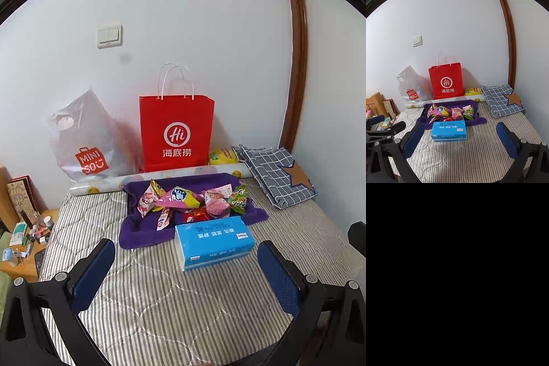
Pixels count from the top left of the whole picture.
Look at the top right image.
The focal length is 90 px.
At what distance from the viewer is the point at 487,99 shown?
1.757 feet

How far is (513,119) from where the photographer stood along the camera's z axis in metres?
0.419

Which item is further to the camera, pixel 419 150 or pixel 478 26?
pixel 478 26

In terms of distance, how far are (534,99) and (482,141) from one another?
461mm

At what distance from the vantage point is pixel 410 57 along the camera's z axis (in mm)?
639

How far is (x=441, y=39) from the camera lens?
1.961 ft

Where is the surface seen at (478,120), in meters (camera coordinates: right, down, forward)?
(0.110, 0.153, 0.426)

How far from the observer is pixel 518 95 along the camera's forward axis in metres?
0.635

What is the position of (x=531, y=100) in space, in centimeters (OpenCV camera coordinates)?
(52.9, 5.1, 44.7)

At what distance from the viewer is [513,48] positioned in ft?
1.857

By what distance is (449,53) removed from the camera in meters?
0.648

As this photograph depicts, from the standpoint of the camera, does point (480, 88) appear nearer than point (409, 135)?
No

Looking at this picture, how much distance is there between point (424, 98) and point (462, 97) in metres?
0.291

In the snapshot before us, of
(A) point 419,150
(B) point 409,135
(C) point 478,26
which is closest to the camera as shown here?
(B) point 409,135

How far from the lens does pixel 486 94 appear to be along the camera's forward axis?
568 mm

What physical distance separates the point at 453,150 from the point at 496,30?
888 mm

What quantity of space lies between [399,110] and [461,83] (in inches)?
31.72

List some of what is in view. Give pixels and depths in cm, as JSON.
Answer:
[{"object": "red paper bag", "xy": [446, 81], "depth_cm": 61.3}, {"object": "grey Miniso plastic bag", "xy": [411, 87], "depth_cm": 57.2}, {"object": "purple cloth", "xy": [478, 121], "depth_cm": 42.8}, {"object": "star", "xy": [514, 99], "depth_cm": 53.5}, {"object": "blue tissue pack", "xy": [449, 130], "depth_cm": 34.5}]
